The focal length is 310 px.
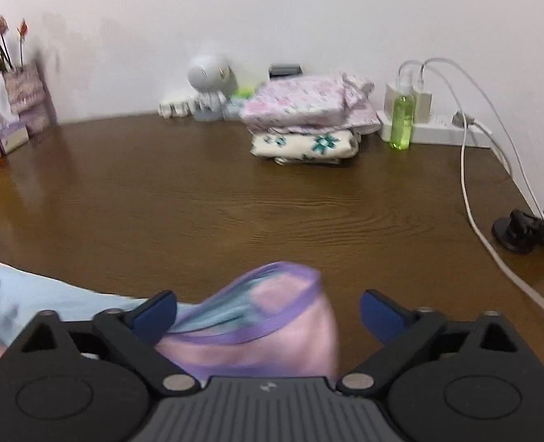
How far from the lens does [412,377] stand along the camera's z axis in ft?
0.182

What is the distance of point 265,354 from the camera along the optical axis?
200 millimetres

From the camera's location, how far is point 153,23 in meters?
0.553

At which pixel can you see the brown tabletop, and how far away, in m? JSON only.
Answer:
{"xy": [228, 208], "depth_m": 0.351}

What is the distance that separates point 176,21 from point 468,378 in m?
0.723

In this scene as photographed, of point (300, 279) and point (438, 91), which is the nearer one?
point (300, 279)

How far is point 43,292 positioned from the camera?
24.9 cm

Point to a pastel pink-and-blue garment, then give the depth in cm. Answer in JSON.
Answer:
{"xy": [265, 327], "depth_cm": 21.3}

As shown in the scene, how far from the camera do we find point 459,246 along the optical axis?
27.5 cm

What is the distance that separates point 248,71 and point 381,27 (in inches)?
11.12

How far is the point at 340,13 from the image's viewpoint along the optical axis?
459 mm

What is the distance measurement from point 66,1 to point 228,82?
574 mm

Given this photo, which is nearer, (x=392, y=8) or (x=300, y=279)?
(x=300, y=279)

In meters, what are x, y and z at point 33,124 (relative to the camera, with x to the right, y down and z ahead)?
(-0.759, -0.307, 0.721)

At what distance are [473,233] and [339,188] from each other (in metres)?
0.170

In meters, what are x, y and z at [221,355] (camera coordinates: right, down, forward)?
(-0.035, 0.096, 0.202)

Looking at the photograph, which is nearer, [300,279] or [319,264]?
[300,279]

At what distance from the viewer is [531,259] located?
24.6cm

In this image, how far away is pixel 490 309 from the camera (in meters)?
0.214
